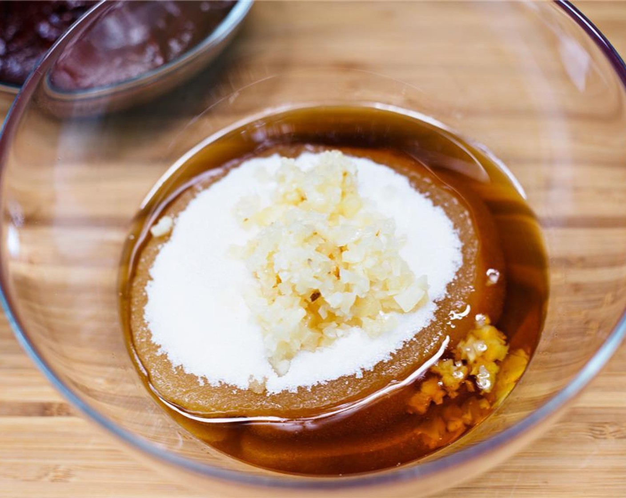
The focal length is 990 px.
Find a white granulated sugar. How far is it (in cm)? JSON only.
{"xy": [222, 278], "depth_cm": 22.8}
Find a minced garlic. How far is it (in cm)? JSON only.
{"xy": [323, 262], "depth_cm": 21.0}
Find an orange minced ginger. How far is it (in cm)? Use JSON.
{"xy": [471, 374], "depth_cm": 21.7}
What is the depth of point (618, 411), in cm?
21.8
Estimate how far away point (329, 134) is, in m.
0.262
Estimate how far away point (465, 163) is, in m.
0.255
